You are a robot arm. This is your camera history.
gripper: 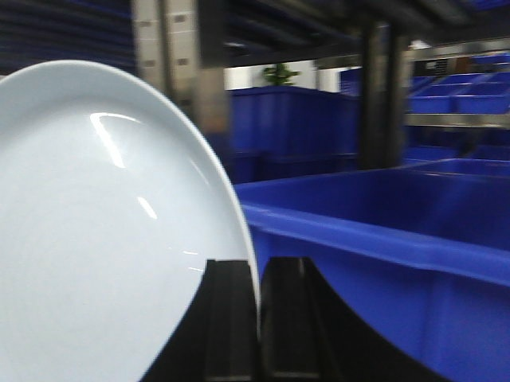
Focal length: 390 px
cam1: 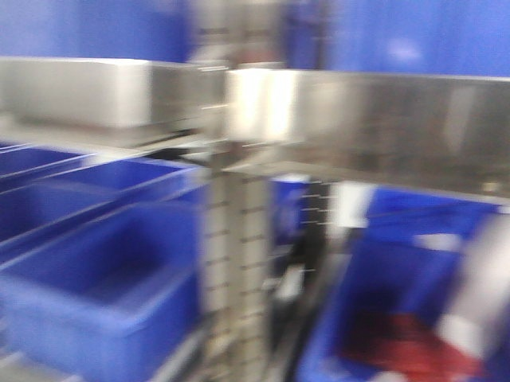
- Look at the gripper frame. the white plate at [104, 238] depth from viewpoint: 180 mm.
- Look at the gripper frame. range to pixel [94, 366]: 178 mm.
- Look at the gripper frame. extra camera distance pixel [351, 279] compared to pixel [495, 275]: 70 mm.
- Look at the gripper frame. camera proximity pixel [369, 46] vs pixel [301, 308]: Pixel [301, 308].
